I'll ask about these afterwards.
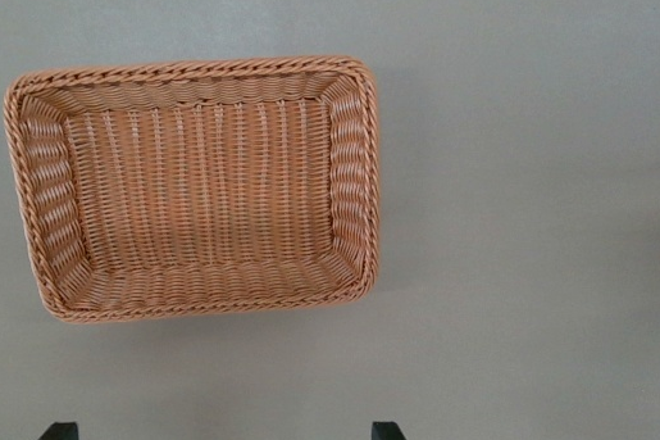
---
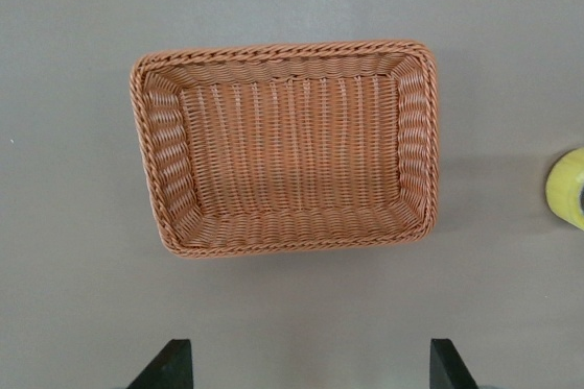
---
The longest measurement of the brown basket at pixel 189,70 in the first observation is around 34 cm.
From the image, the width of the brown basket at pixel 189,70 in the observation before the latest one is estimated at 24 cm.
